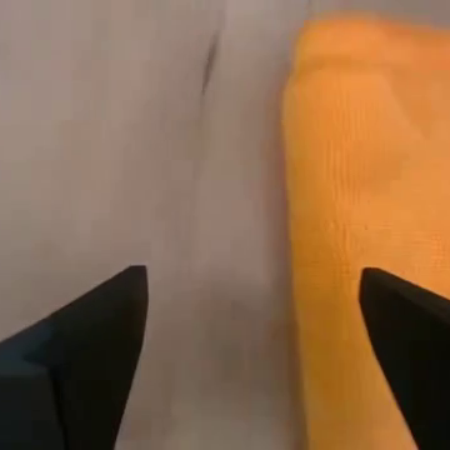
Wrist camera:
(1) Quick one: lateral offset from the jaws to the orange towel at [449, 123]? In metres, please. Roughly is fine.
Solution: That's 0.08 m to the right.
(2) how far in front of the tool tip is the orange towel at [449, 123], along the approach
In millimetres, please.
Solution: 63 mm or so.
